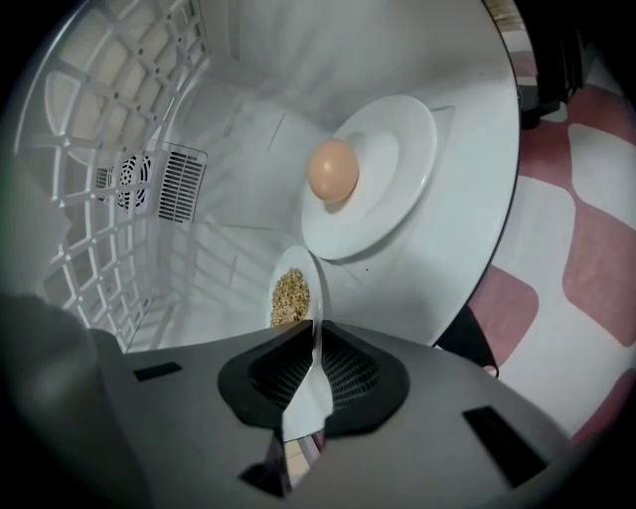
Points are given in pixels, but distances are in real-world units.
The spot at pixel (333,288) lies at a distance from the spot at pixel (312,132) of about 20.3 cm.
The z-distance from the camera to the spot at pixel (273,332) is 8.6 cm.
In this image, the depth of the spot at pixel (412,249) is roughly 7.3 cm.
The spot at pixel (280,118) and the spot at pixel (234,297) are 28.2 cm apart.
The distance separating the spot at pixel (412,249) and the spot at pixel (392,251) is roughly 1.3 cm.
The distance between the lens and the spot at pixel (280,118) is 15.5 cm.
